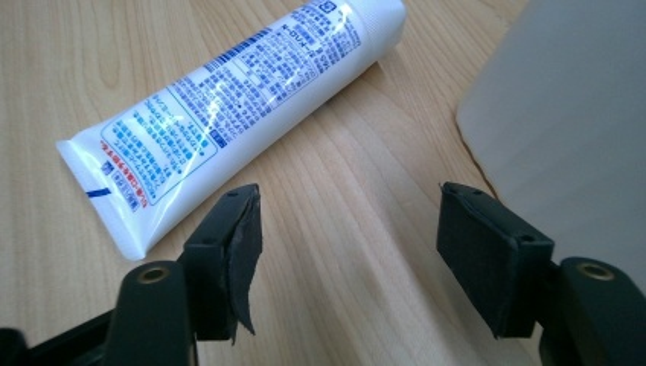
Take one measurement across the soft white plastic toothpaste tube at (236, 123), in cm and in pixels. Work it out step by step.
Real size ≈ 15.0 cm
Edges: (94, 203), (401, 31)
Apparent size = √((401 - 94)² + (203 - 31)²) = 352 px
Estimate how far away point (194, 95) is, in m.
0.130
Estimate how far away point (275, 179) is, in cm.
14.5
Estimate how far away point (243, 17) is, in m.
0.183
